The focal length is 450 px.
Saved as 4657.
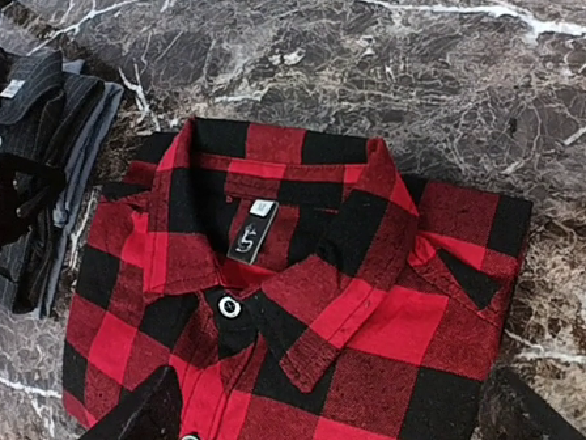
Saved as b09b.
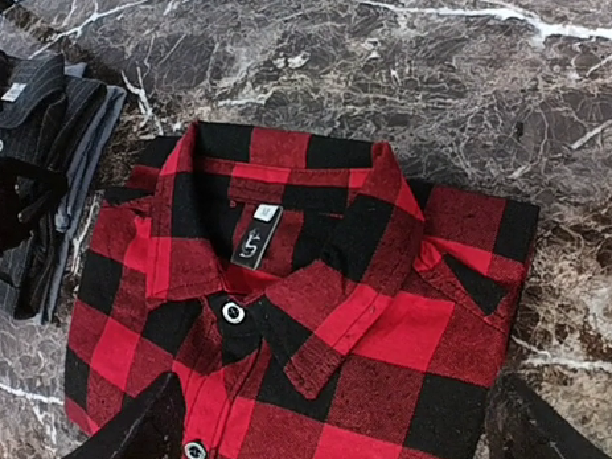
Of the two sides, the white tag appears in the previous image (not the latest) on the left.
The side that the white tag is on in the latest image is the left.
